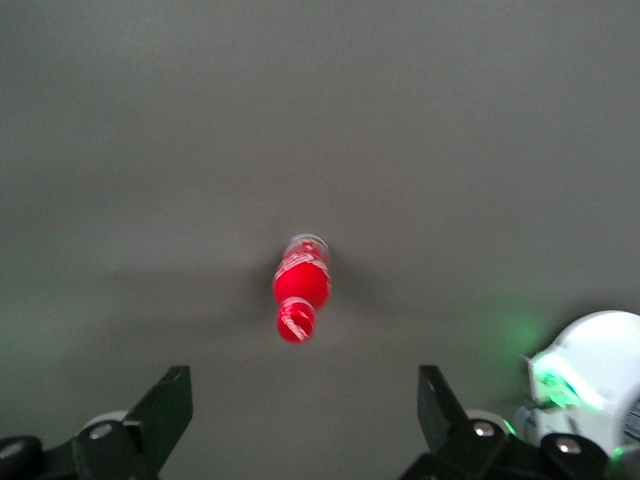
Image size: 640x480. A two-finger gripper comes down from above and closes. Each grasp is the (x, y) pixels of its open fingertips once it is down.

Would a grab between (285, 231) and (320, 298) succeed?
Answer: No

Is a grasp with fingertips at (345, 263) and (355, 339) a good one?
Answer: No

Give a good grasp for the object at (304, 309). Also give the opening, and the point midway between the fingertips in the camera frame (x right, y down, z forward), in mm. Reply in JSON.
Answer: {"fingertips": [[261, 293], [334, 317]], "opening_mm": 64, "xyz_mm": [-22, 54, 323]}

